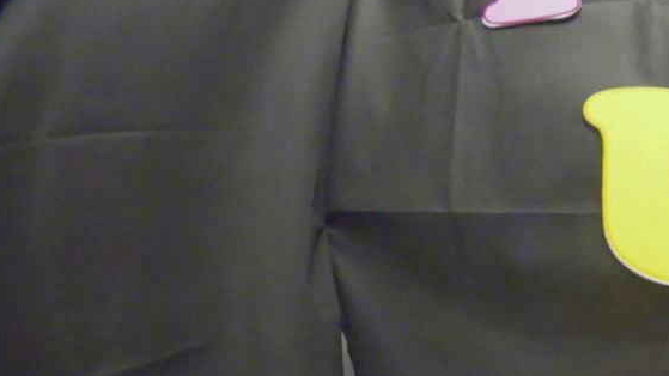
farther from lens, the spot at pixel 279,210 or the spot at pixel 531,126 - The spot at pixel 279,210
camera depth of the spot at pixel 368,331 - 0.759 m
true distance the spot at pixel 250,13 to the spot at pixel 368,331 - 0.778 m
